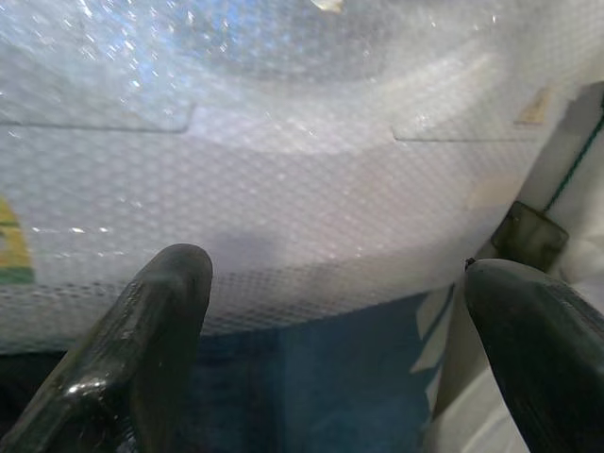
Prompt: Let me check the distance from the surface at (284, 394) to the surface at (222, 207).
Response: 9 inches

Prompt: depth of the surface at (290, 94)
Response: 9 inches

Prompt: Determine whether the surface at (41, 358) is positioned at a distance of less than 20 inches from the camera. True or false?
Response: true

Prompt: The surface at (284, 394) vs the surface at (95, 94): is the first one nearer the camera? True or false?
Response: false

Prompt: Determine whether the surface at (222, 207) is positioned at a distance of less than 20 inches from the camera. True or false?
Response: true

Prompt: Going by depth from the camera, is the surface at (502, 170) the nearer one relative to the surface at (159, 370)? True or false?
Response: false

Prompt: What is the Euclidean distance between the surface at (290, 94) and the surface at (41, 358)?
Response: 10 inches

